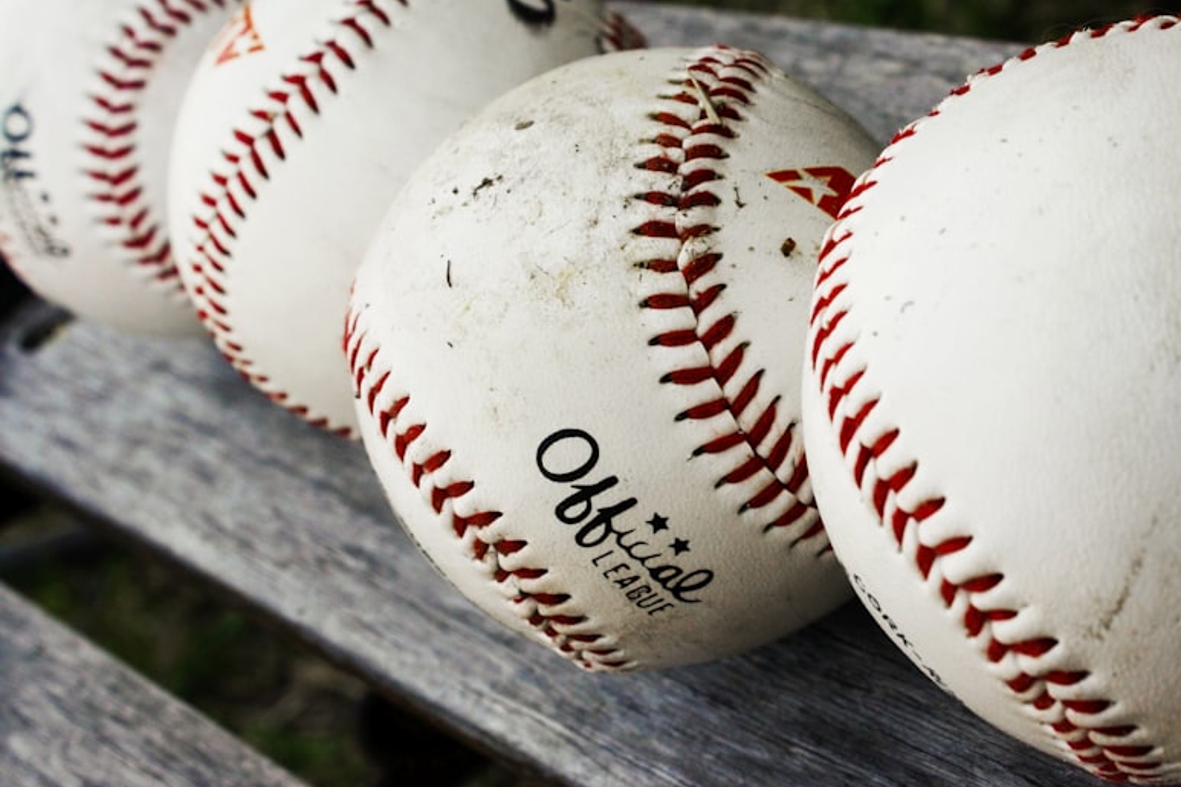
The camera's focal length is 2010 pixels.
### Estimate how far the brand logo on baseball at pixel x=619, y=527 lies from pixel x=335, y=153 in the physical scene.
2.7in.

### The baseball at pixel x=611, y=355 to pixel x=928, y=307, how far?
1.6in.

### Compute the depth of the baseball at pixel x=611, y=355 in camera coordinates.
9.2in.

